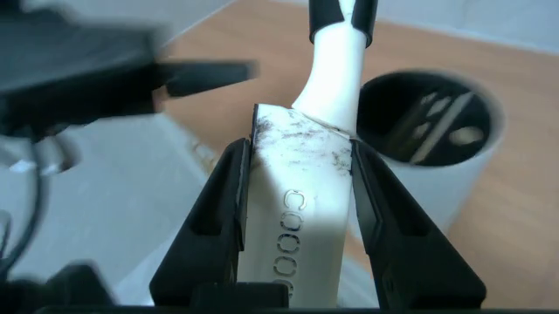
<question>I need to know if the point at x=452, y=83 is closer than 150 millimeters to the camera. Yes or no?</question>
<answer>no</answer>
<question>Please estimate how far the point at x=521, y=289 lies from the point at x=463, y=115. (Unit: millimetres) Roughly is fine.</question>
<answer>Looks like 219 millimeters.</answer>
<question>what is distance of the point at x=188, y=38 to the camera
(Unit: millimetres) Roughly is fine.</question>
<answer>Roughly 1001 millimeters from the viewpoint.</answer>
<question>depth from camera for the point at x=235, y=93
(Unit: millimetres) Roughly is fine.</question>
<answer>The point at x=235, y=93 sits about 714 millimeters away.</answer>
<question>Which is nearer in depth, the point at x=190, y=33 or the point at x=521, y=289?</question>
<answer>I'd say the point at x=521, y=289.</answer>
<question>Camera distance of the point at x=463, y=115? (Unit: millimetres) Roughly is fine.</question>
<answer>292 millimeters, roughly.</answer>
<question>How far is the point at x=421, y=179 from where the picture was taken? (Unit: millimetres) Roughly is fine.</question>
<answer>About 267 millimeters from the camera.</answer>
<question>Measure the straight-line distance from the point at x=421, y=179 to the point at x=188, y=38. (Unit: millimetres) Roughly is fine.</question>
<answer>approx 966 millimeters</answer>
